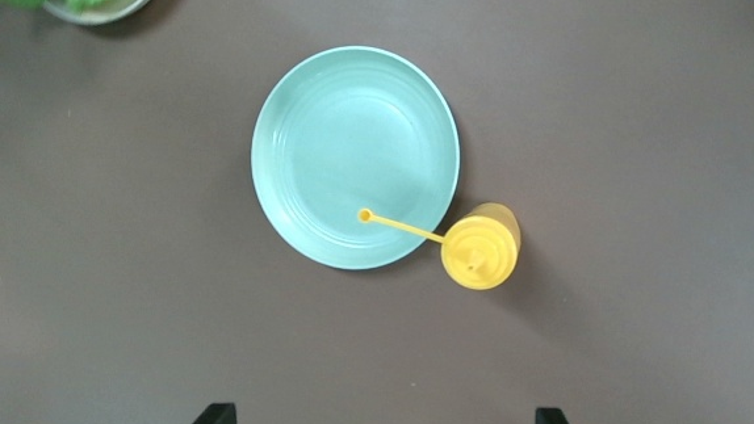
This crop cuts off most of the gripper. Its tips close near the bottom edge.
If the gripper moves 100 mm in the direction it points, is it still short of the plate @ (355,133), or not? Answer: yes
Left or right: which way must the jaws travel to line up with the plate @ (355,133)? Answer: left
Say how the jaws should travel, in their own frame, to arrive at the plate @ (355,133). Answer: left 50 mm, then up 116 mm, then forward 327 mm
